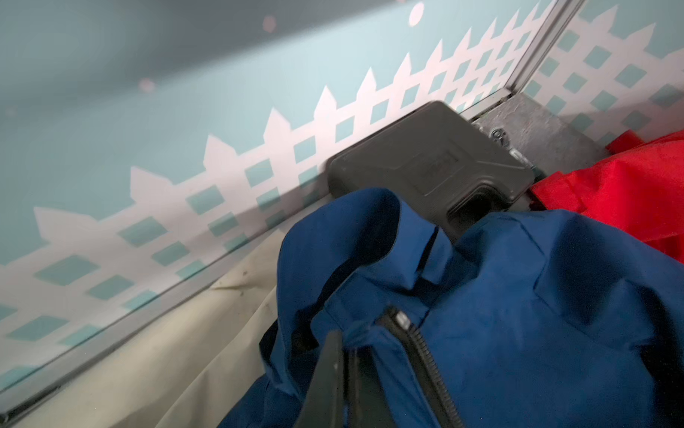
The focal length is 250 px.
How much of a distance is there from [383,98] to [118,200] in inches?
12.11

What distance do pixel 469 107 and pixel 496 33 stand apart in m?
0.133

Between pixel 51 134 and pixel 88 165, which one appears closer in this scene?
pixel 51 134

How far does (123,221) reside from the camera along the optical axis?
224mm

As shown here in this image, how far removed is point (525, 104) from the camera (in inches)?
19.98

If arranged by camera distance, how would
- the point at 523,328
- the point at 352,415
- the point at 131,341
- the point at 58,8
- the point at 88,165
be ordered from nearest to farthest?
the point at 352,415 < the point at 58,8 < the point at 88,165 < the point at 523,328 < the point at 131,341

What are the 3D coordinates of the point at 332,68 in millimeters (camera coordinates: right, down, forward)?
(-10, -141, 254)

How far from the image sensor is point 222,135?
22.9cm

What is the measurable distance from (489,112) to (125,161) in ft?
1.867

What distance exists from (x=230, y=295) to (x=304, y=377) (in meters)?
0.168

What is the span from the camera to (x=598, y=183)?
0.307 metres

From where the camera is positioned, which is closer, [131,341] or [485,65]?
[131,341]

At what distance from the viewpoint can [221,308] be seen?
279mm

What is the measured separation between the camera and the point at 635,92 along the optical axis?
0.425 meters

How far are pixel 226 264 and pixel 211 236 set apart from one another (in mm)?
42

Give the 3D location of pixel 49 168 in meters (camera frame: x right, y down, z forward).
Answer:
(-0.190, -0.028, 0.164)

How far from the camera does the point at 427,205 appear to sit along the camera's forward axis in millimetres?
300

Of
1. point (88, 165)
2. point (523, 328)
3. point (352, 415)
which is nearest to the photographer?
point (352, 415)

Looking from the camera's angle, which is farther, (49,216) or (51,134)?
(49,216)

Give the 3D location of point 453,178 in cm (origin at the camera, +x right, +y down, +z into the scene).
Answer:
(14.5, -4.4, 32.4)

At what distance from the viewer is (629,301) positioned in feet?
0.640

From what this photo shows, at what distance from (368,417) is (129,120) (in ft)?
0.718

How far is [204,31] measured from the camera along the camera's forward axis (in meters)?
0.165
